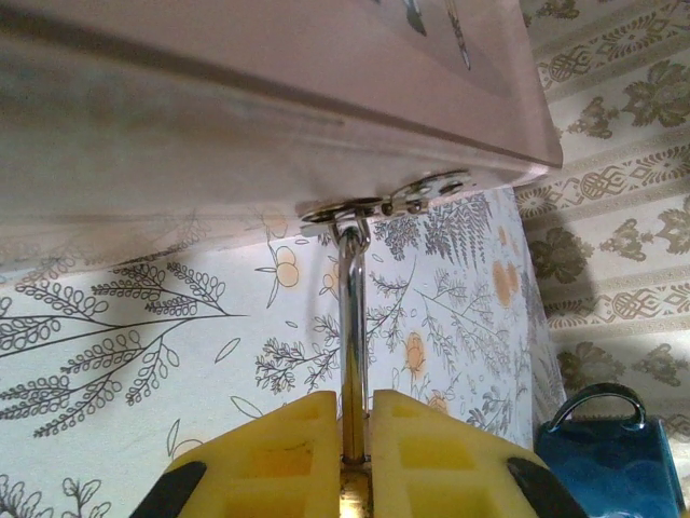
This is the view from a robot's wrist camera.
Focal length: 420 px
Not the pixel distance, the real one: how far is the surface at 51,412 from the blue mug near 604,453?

A string stretched from the surface at 51,412 to the blue mug near 604,453 would measure 13.6 inches.

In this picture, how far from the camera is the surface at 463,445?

The surface at 463,445 appears at a camera distance of 2.7 inches.

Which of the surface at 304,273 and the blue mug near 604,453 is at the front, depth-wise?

In this photo, of the surface at 304,273 and the blue mug near 604,453, the one closer to the camera is the surface at 304,273.

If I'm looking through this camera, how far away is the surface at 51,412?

The surface at 51,412 appears at a camera distance of 3.4 inches.

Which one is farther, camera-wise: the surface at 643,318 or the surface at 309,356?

Seen from the camera, of the surface at 643,318 and the surface at 309,356 the further one is the surface at 643,318.

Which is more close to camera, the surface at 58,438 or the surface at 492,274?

Between the surface at 58,438 and the surface at 492,274, the one that comes first in depth is the surface at 58,438.

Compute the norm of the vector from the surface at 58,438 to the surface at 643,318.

The estimated distance from the surface at 643,318 to the surface at 58,438 is 21.3 inches.

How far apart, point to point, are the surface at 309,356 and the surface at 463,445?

The vector from the surface at 309,356 to the surface at 463,445 has a length of 3.5 inches.

